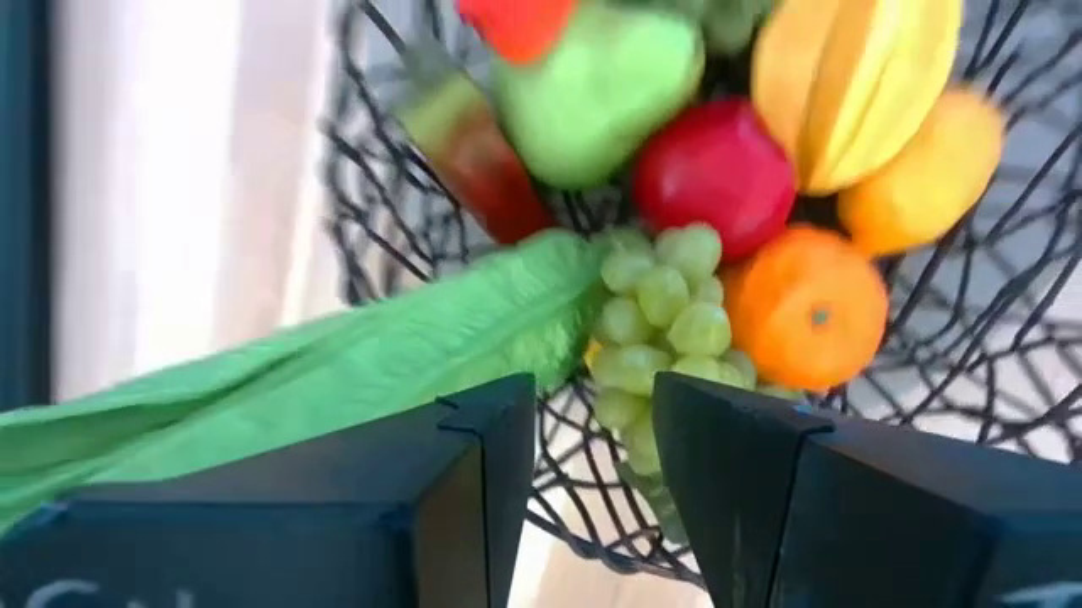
object width the red apple: 2.3 in
the yellow fruit near x=915, y=196 width, estimated: 1.4 in
